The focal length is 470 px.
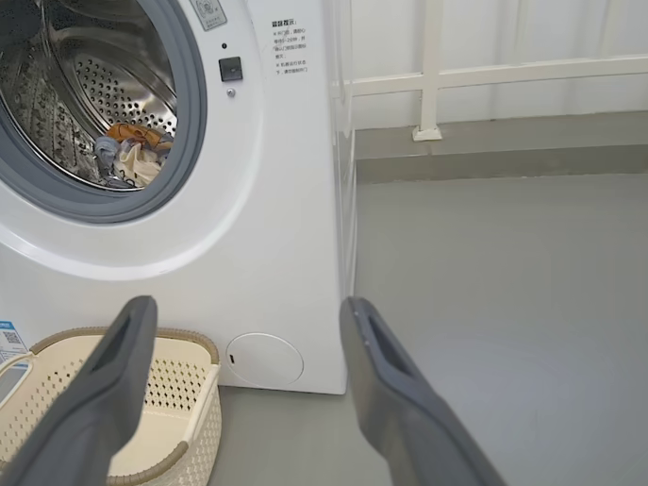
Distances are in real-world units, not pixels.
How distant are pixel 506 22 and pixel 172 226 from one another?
0.99 m

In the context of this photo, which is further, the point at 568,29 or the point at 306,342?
the point at 568,29

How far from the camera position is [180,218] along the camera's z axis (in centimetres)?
52.0

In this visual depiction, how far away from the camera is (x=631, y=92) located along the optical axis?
4.170 ft

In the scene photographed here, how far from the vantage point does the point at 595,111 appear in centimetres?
130.5

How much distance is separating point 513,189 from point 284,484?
892 mm

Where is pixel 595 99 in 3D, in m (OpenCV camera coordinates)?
(0.676, -0.362, 1.284)

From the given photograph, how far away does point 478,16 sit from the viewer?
1.14 metres

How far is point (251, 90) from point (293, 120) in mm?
51

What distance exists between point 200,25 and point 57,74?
0.46 m

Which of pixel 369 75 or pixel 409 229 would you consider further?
pixel 369 75

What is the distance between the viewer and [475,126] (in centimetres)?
130.6

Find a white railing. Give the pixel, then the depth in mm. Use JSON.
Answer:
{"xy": [573, 65], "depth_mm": 1163}

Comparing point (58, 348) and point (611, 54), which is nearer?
point (58, 348)

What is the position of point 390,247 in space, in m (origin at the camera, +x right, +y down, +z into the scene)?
(0.132, 0.010, 0.977)

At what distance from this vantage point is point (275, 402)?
0.64 metres

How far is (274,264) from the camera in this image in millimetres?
523

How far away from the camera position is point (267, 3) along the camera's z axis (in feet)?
1.26
